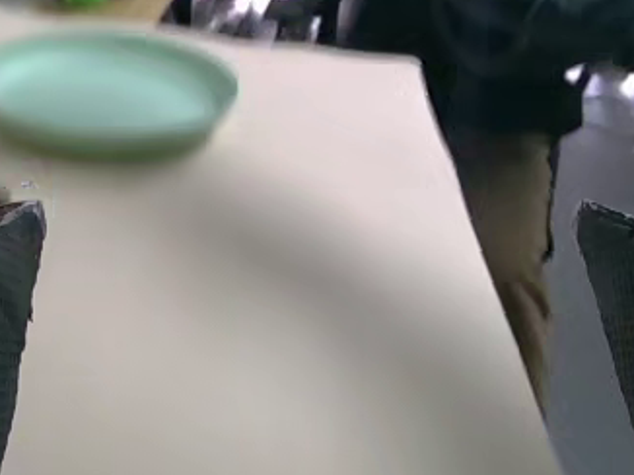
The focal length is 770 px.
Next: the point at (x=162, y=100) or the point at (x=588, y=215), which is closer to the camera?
That's the point at (x=588, y=215).
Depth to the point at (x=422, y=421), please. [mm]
It's roughly 323 mm from the lens.
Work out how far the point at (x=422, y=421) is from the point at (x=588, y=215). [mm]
Just about 230 mm.
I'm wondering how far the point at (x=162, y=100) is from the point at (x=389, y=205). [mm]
The distance is about 200 mm.
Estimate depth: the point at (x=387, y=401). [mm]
That's 329 mm.
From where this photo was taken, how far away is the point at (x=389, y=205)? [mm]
471 mm, roughly.
